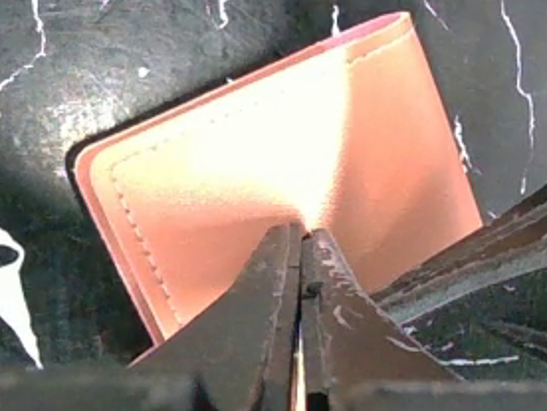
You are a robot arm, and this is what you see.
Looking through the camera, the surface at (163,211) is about 0.144 m away.
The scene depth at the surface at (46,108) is 0.145 m.
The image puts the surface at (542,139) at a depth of 0.195 m.
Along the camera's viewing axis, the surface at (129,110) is 0.151 m out.
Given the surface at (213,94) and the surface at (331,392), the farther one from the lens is the surface at (213,94).
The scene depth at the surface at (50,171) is 0.147 m.
